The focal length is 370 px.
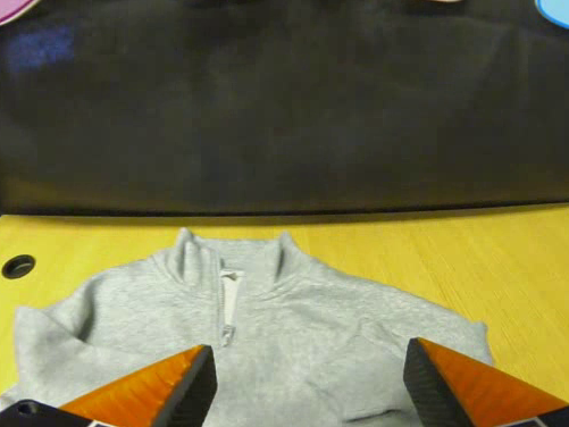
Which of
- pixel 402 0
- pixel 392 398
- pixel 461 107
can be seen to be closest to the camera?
pixel 392 398

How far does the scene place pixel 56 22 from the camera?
0.314 metres

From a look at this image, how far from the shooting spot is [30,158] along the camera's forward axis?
0.425 meters

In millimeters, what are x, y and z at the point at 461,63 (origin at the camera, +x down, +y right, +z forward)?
(-217, 225, 387)

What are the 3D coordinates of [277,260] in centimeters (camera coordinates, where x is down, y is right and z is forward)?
(6.5, -0.9, 43.4)

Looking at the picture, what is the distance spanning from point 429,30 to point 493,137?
197 mm

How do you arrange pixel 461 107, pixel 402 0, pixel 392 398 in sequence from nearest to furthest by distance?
pixel 392 398 → pixel 402 0 → pixel 461 107

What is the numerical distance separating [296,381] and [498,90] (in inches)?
18.45

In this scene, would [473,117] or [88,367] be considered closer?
[88,367]

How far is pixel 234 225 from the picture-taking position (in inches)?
21.18

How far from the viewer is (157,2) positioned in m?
0.324

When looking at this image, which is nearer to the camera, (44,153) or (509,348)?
(509,348)

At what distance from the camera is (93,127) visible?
1.348 ft

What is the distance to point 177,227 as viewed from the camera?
1.710 feet

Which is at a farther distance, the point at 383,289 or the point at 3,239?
the point at 3,239

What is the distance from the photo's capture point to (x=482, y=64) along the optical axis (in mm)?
387

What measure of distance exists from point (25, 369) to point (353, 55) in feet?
1.682

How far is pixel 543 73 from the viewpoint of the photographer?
0.390m

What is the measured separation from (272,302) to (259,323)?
3.2cm

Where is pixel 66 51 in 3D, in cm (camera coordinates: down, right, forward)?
(-21.6, -27.0, 34.2)

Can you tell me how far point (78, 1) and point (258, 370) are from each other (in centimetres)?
49.2

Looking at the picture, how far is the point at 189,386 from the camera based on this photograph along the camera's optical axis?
111 mm

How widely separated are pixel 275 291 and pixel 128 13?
40.0cm
